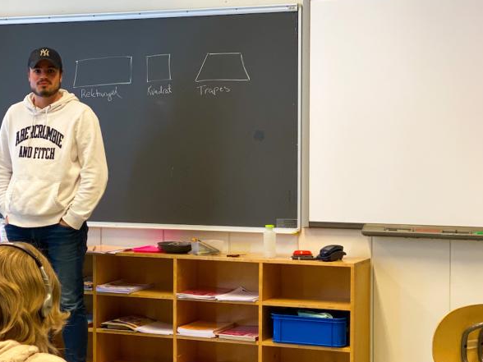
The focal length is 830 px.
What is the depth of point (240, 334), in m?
4.395
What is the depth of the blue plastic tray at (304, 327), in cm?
419.5
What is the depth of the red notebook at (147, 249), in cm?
461.5
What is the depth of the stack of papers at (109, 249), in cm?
468.0
